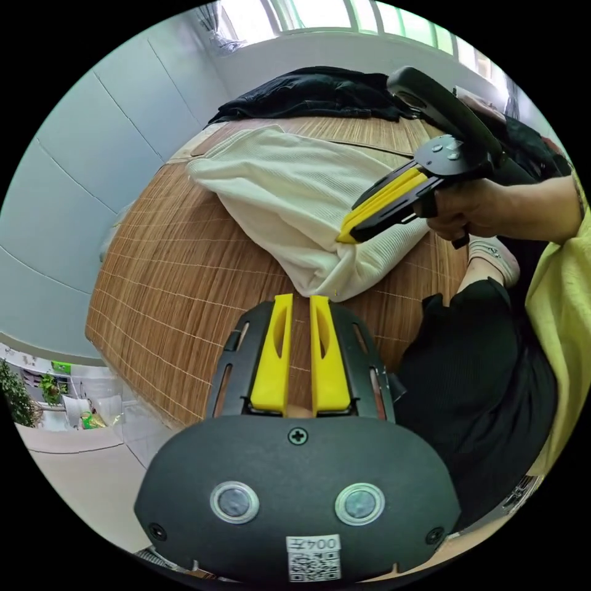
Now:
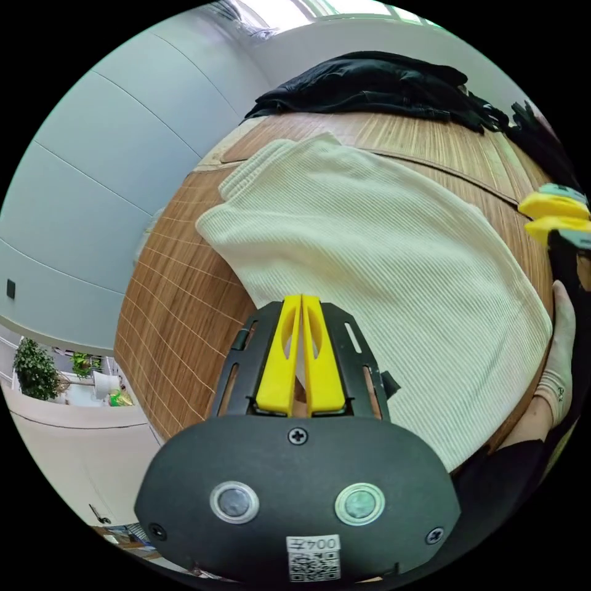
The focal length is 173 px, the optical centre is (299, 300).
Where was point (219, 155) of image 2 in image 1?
[189, 150]
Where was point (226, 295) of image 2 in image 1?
[206, 228]
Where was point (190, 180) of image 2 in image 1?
[164, 170]
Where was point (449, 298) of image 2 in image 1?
[353, 193]
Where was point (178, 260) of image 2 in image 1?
[159, 223]
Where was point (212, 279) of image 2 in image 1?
[193, 223]
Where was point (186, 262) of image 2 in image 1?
[167, 222]
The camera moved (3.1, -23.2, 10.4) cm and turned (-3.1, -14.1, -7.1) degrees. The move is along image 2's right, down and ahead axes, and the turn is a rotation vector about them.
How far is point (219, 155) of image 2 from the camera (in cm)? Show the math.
In image 1: (189, 150)
Lens distortion: too large to triangulate
Depth by eye ≈ 53.9 cm
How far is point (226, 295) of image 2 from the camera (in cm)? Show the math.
In image 1: (206, 228)
Lens distortion: too large to triangulate
Depth by eye ≈ 34.1 cm
